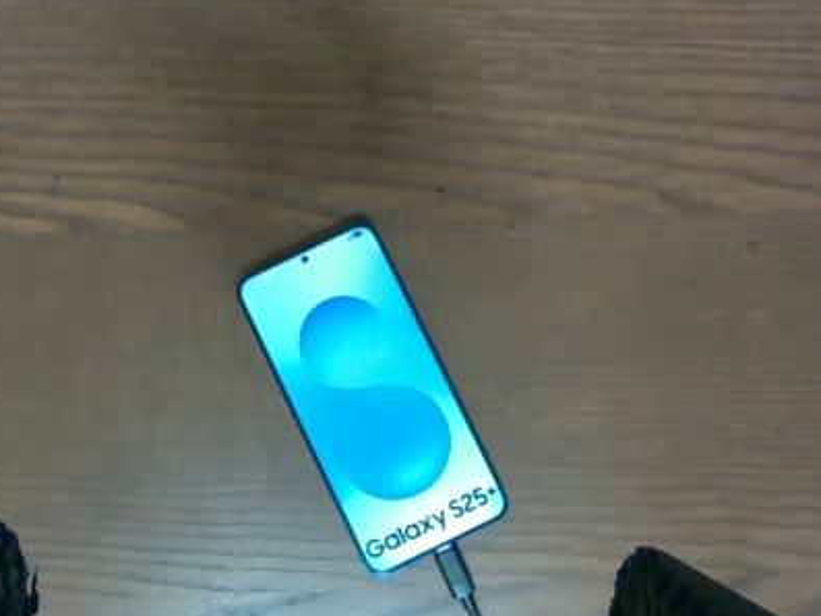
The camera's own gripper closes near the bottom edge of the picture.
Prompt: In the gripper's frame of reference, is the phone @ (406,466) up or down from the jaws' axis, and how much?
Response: Down by 119 mm

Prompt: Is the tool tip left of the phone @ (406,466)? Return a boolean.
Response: True

